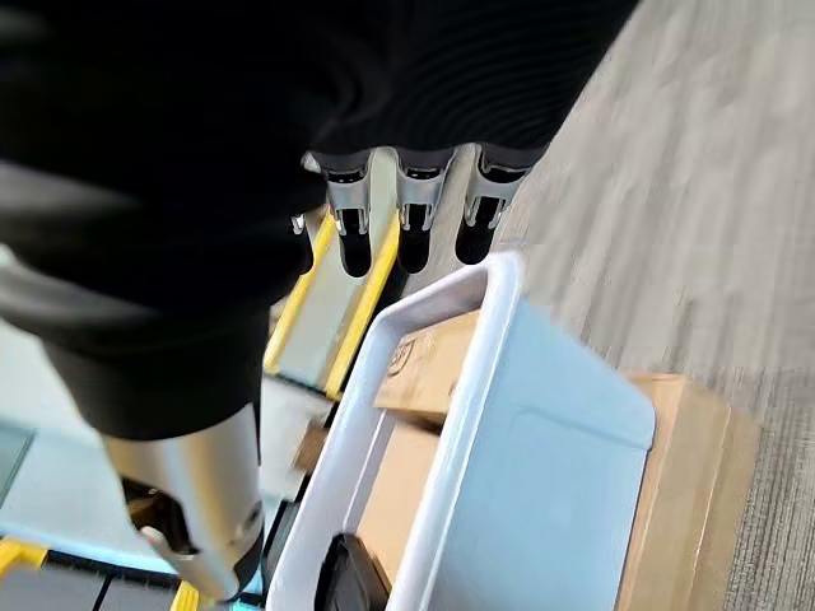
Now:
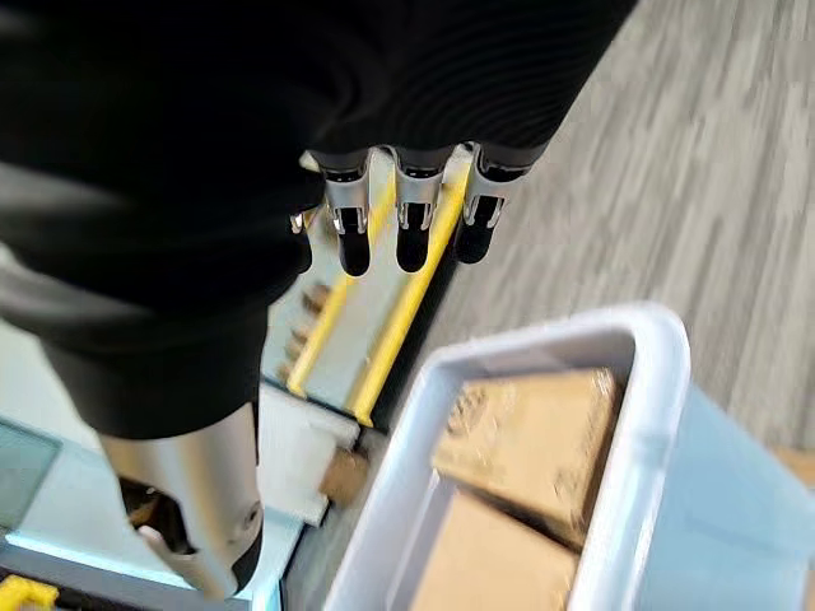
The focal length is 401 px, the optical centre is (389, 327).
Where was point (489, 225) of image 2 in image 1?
on the gripper
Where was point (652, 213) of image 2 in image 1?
[580, 189]
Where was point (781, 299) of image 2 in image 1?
[672, 257]
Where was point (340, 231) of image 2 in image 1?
on the gripper
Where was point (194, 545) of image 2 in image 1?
on the gripper
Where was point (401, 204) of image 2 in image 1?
on the gripper
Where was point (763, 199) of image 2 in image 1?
[665, 172]
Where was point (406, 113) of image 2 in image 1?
on the gripper
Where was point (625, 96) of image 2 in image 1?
hidden
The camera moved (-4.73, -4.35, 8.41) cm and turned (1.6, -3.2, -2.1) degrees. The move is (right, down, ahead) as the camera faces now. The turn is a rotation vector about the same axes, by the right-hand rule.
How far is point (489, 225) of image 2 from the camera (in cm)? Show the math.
Match in image 1: it moves with the camera, so can't triangulate
Estimated depth ≈ 15.5 cm
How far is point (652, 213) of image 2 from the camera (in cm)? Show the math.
Match in image 1: (580, 189)
Lens distortion: small
With the camera's turn undone = (580, 189) rotated by (-1.6, 3.2, 2.1) degrees = (611, 205)
Shift in x = 611 − 652 = -41 px
Pixels from centre = 611 − 389 = 222 px
Depth = (focal length × move right − pixels from centre × move ahead) / shift = (401 × (-4.73) − 222 × 8.41) / (-41) = (-1896.73 − 1867.02) / (-41) = -3763.75 / (-41) = 91.8 cm
